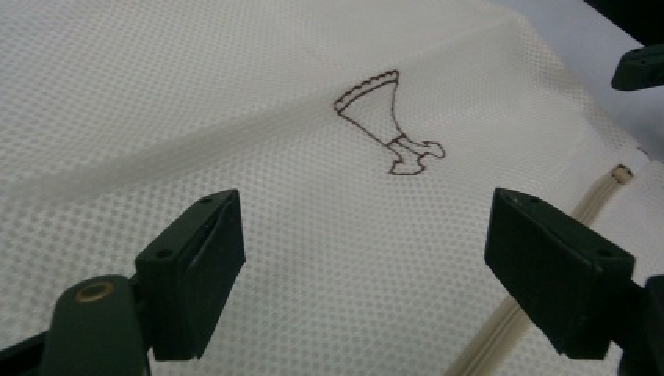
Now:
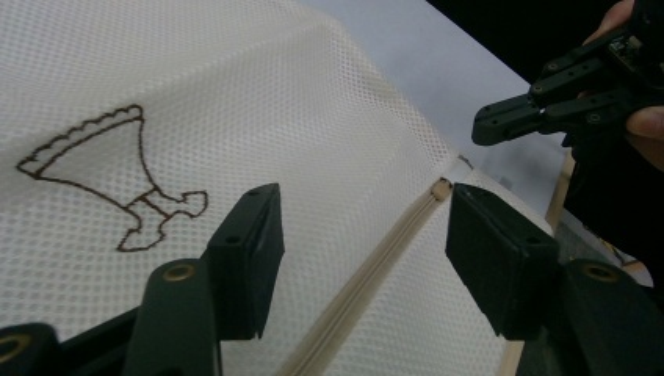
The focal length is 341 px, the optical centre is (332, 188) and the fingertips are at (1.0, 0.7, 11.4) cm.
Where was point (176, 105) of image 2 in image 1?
[416, 75]
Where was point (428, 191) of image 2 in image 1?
[609, 174]
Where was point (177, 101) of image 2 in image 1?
[417, 71]
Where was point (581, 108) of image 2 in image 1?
out of view
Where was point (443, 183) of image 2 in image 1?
[622, 169]
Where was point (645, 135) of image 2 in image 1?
out of view
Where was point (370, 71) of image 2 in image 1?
[550, 60]
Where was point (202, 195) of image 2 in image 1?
[437, 145]
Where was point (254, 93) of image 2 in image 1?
[464, 72]
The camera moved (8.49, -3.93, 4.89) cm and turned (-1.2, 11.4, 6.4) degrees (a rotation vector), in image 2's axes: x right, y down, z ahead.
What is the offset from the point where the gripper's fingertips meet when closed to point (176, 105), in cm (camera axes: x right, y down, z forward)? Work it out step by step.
In image 1: (416, 75)
Lens distortion: small
Corrected for the turn = (416, 75) rotated by (1.2, -11.4, -6.4) degrees = (334, 65)
Shift in x = 334 - 176 = 158 px
Pixels from centre = 334 - 332 = 2 px
Depth = (focal length × move right - pixels from centre × move ahead) / shift = (341 × 8.49 - 2 × 4.89) / 158 = (2895.09 - 9.78) / 158 = 2885.31 / 158 = 18.3 cm
Right of the camera = (x - centre x) × depth / focal length = (176 - 332) × 18.3 / 341 = -8.4 cm
Down from the camera = (y - centre y) × depth / focal length = (105 - 188) × 18.3 / 341 = -4.5 cm
Offset = (right, down, depth) - fingertips = (-8.4, -4.5, 18.3) - (1.0, 0.7, 11.4) = (-9.4, -5.2, 6.9) cm
If I closed now, would that point be between the fingertips? no
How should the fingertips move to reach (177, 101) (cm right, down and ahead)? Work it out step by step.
In image 1: (417, 71)
Lens distortion: small
Corrected for the turn = (417, 71) rotated by (1.2, -11.4, -6.4) degrees = (334, 61)
Shift in x = 334 - 177 = 157 px
Pixels from centre = 334 - 332 = 2 px
Depth = (focal length × move right - pixels from centre × move ahead) / shift = (341 × 8.49 - 2 × 4.89) / 157 = (2895.09 - 9.78) / 157 = 2885.31 / 157 = 18.4 cm
Right of the camera = (x - centre x) × depth / focal length = (177 - 332) × 18.4 / 341 = -8.4 cm
Down from the camera = (y - centre y) × depth / focal length = (101 - 188) × 18.4 / 341 = -4.7 cm
Offset = (right, down, depth) - fingertips = (-8.4, -4.7, 18.4) - (1.0, 0.7, 11.4) = (-9.4, -5.4, 7.0) cm
If I closed now, would that point be between the fingertips? no
